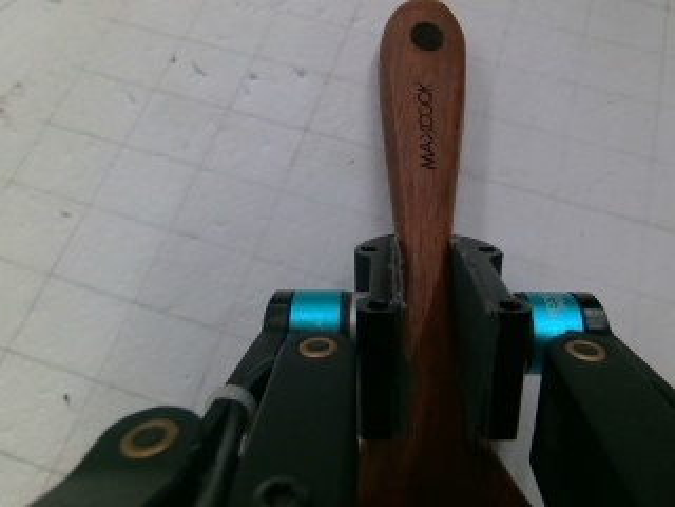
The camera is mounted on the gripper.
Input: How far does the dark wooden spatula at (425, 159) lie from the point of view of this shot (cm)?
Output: 9.9 centimetres.
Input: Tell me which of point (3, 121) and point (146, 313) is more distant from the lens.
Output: Point (3, 121).
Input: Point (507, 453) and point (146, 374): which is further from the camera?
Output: Point (146, 374).
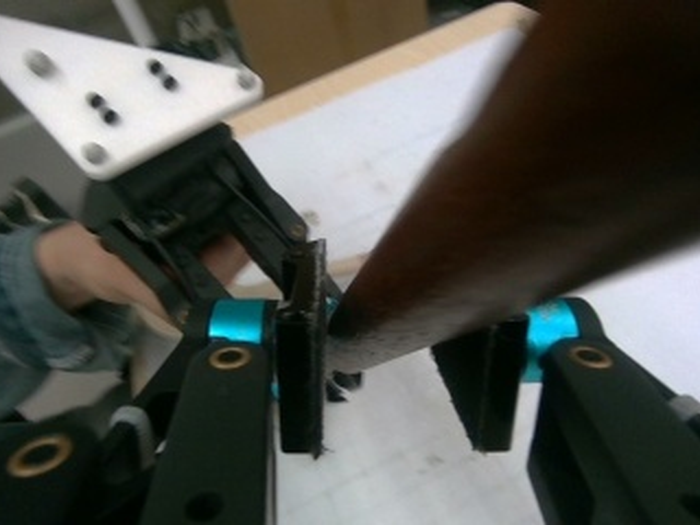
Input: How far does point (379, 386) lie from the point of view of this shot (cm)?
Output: 31.2 centimetres.
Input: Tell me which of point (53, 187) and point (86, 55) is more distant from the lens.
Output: Point (53, 187).
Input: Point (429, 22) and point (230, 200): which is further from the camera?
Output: Point (429, 22).
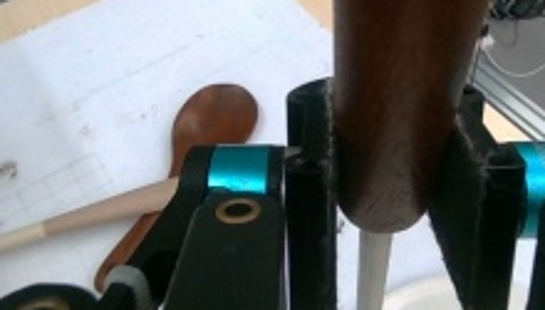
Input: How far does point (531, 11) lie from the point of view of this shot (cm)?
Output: 142.8 centimetres.
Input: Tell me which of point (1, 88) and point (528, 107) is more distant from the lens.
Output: Point (528, 107).
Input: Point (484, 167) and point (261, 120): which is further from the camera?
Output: Point (261, 120).
